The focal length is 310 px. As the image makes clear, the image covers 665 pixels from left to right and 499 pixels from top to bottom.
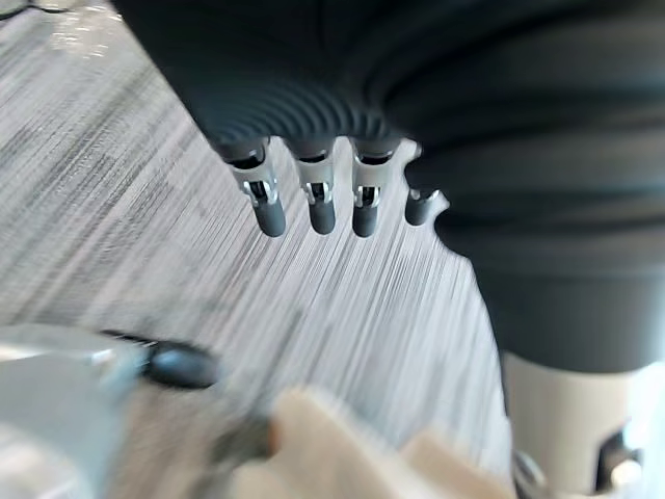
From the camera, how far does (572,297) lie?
0.186 feet

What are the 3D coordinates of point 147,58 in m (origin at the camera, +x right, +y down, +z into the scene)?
(-0.379, -0.392, 0.612)

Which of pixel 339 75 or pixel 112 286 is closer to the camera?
pixel 339 75

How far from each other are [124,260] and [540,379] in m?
0.595

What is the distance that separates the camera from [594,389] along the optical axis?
0.061 metres

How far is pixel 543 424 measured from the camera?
6.9 centimetres

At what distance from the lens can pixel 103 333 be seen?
18.79 inches

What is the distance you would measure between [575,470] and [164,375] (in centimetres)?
53.7

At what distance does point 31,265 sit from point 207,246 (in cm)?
24.3

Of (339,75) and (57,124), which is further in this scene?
(57,124)

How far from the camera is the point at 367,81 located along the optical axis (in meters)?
0.063

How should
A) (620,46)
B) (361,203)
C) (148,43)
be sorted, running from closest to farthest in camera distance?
(620,46)
(148,43)
(361,203)

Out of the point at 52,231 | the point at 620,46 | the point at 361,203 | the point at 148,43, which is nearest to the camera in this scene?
the point at 620,46

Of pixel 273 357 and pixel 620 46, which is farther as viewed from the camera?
pixel 273 357

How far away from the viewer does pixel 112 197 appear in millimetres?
525

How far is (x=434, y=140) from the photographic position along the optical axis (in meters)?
0.063

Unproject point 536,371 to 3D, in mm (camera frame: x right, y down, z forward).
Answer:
(41, 24, 66)

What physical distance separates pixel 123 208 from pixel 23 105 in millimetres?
232

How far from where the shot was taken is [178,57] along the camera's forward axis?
0.067 meters

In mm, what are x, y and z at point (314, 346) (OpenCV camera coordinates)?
(-51, 167, 599)

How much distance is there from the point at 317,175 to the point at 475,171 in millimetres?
99

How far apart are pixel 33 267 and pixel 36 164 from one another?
0.168m

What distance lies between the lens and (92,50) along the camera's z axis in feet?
1.873
